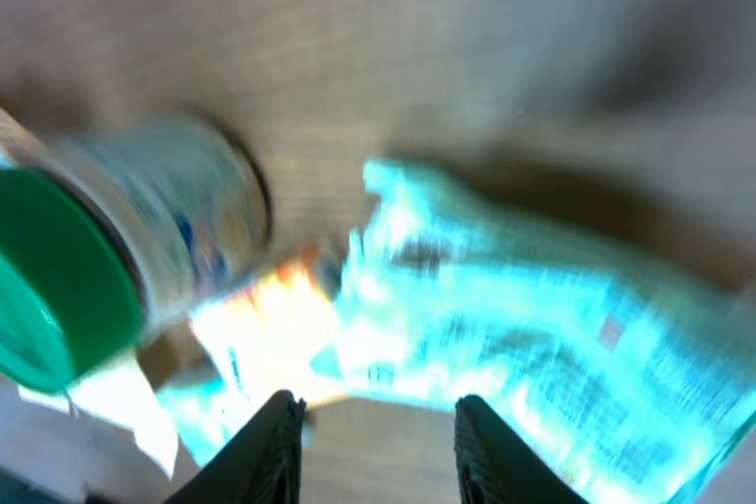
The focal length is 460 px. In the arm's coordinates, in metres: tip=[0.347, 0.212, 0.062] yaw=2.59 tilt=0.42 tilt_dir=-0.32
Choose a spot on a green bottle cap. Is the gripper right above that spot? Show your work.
Green bottle cap: pixel (42, 307)
Going straight down, the gripper lands at: (448, 308)
Error right in the image ≈ -0.084 m
Error up in the image ≈ 0.012 m
Image right, in the arm's axes = (cos(yaw), sin(yaw)) = (cos(2.59), sin(2.59)) = (-0.852, 0.524)
Image up, in the arm's axes = (-sin(yaw), cos(yaw)) = (-0.524, -0.852)
Move = error right · image right + error up · image up = -0.084 · (-0.852, 0.524) + 0.012 · (-0.524, -0.852) = (0.065, -0.054) m
Target = tip + move = (0.347, 0.212) + (0.065, -0.054) = (0.412, 0.158) m
Length of the move = √(0.065² + (-0.054)²) = 0.085 m
Lined up (within 0.02 m)? 0.085 ≥ 0.02, so no
